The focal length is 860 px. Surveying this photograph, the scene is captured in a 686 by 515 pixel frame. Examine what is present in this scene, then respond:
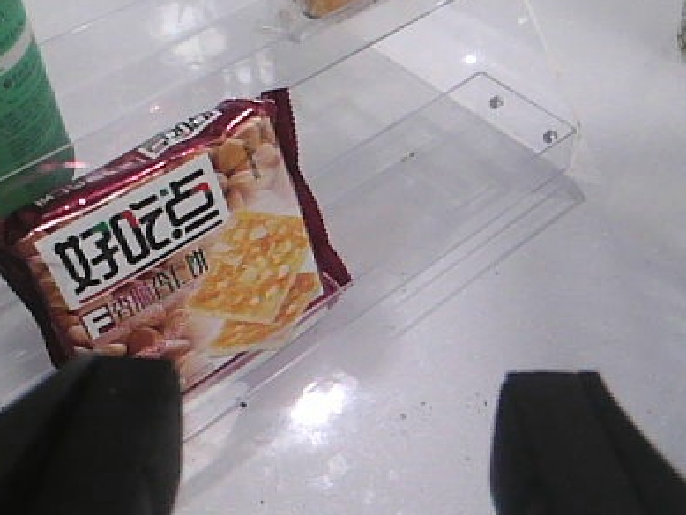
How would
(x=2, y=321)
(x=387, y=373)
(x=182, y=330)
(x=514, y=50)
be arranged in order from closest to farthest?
(x=182, y=330), (x=387, y=373), (x=2, y=321), (x=514, y=50)

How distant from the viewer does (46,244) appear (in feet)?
1.120

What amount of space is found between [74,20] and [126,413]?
0.624 m

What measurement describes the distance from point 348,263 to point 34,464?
15.79 inches

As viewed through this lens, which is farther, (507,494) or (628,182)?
(628,182)

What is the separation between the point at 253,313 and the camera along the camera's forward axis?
1.364ft

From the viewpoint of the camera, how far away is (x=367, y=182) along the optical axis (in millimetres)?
530

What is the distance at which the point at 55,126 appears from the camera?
1.210 ft

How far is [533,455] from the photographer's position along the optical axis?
0.095m

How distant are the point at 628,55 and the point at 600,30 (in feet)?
0.112

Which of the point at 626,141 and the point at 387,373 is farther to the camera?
the point at 626,141

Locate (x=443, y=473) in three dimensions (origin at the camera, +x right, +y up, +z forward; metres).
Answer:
(0.046, -0.099, 0.402)

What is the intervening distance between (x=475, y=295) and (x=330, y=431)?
0.369ft

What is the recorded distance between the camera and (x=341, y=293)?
1.522ft

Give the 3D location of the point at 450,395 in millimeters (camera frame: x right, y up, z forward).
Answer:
(53, -68, 430)

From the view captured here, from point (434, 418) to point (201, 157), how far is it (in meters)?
0.168

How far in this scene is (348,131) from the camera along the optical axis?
0.563 metres

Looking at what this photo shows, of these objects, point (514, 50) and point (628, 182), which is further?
point (514, 50)

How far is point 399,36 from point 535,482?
0.567 metres

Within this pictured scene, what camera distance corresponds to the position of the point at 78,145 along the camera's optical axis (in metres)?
0.369

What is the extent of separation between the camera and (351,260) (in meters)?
0.489

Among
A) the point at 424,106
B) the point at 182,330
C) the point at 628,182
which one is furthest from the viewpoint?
the point at 424,106

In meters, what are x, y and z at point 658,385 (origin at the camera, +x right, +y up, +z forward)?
(0.155, -0.063, 0.429)
